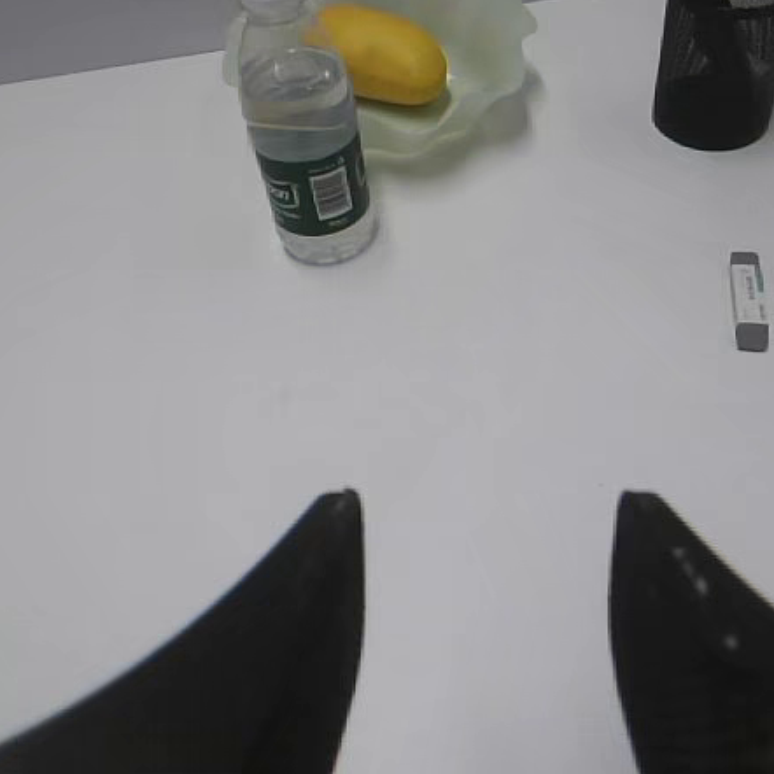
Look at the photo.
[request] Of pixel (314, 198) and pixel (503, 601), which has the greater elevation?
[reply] pixel (314, 198)
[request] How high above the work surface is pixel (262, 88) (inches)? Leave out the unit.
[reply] 4.8
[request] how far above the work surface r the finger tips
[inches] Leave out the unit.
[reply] 9.4
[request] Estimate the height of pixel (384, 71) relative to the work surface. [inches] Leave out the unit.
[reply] 1.5
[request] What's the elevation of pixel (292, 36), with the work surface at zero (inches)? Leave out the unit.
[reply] 5.6
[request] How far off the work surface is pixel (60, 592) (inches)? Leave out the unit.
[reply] 0.0
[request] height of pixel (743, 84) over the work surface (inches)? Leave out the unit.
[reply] 1.9
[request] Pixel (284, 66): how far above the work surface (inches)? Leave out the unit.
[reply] 5.1
